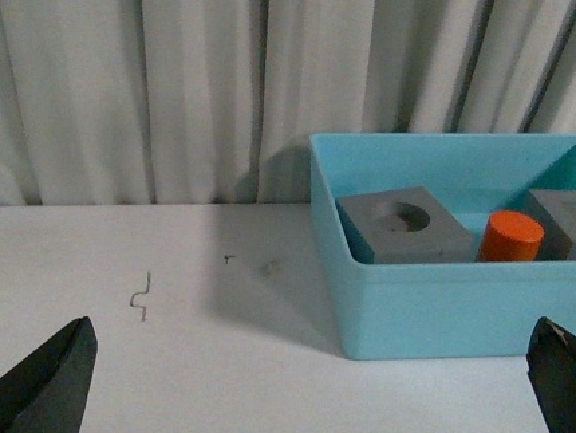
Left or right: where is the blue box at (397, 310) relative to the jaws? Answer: Right.
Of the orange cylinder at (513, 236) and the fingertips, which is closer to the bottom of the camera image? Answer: The fingertips.
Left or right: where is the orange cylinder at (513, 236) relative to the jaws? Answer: Right.
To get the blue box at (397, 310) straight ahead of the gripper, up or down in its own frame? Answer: Down.
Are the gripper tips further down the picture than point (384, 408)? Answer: No.
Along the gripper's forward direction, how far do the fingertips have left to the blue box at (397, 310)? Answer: 22.9 centimetres.
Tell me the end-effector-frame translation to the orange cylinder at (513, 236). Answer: Right by 20.2 centimetres, down by 16.4 centimetres, forward by 28.5 centimetres.
